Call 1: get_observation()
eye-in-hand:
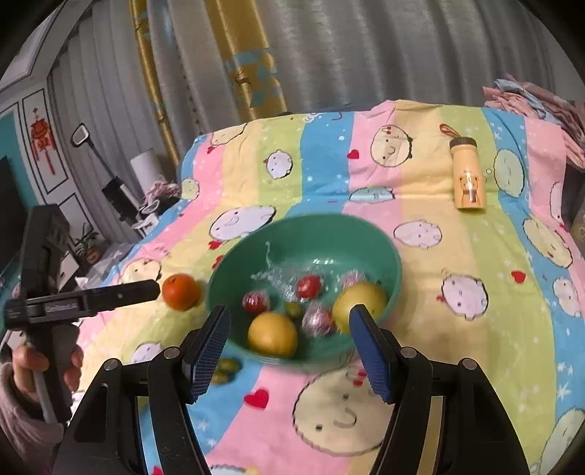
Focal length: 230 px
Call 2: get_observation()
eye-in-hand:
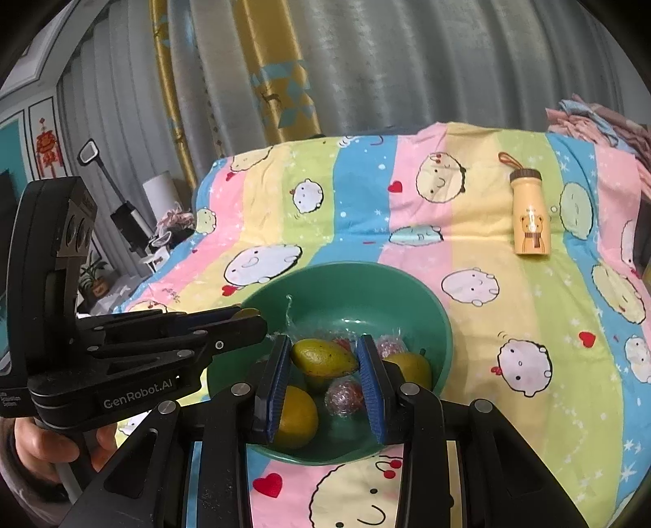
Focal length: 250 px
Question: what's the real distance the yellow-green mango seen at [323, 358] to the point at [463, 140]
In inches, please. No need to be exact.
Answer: roughly 18 inches

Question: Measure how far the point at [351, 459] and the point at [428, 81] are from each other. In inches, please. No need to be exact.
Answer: roughly 38 inches

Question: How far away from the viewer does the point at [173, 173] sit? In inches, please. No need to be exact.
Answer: roughly 44 inches

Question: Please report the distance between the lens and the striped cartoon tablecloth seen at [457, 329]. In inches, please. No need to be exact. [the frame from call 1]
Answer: roughly 7 inches

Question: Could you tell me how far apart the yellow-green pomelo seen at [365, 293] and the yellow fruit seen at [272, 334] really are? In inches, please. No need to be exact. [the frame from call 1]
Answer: roughly 4 inches

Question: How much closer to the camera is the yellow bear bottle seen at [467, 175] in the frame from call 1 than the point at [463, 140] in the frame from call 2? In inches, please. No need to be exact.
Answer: 2 inches

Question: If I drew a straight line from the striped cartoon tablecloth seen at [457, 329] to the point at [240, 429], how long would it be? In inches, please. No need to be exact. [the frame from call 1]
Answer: roughly 10 inches

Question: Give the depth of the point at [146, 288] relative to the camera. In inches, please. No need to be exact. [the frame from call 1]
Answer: roughly 6 inches

